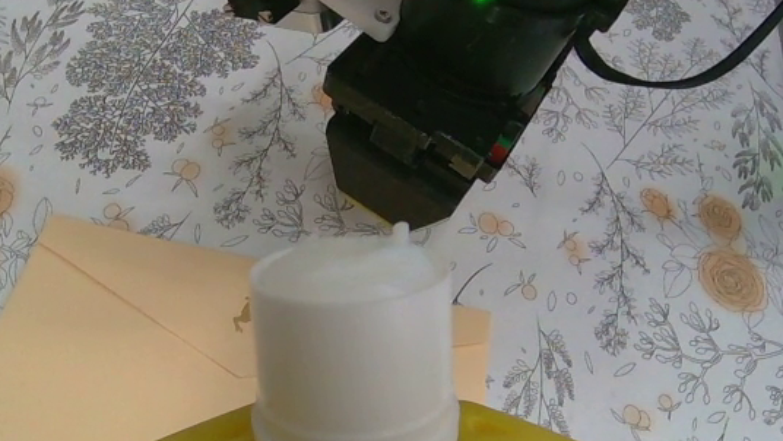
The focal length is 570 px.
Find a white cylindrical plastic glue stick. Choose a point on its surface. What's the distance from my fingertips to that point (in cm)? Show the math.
Where the fingertips would meet: pixel (360, 432), depth ~ 9.4 cm
White cylindrical plastic glue stick: pixel (355, 409), depth ~ 5.8 cm
Ahead = object depth - fingertip depth = 5.8 - 9.4 = -3.6 cm
Right of the fingertips ~ -0.1 cm
Down from the fingertips ~ -1.6 cm
Distance = sqrt(ahead**2 + right**2 + down**2) = sqrt((-3.6)**2 + (-0.1)**2 + (-1.6)**2) = 3.9 cm
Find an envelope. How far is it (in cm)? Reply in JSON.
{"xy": [119, 346], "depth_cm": 24.9}
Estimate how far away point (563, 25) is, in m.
0.167
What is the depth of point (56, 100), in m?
0.310
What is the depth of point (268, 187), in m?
0.301
